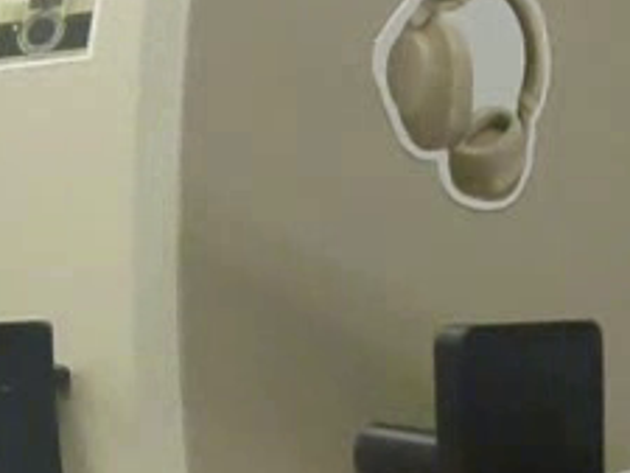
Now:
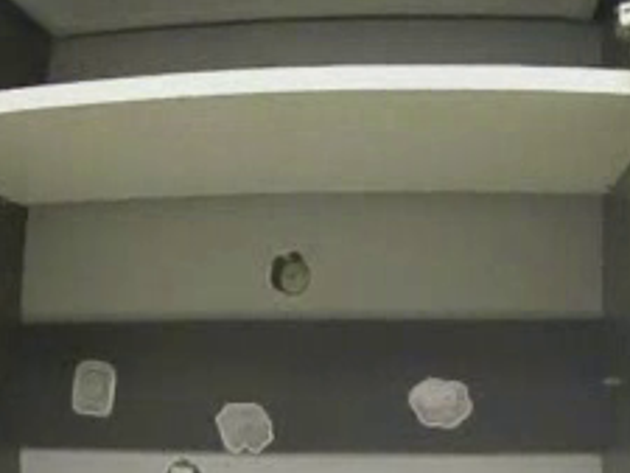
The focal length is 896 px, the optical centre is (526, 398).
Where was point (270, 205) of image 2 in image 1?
hidden
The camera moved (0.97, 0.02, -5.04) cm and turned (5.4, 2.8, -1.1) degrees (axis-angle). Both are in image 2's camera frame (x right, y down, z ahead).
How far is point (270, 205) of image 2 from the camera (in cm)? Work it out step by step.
Same point in image 1: hidden, so can't triangulate
Depth by eye ~ 30.7 cm
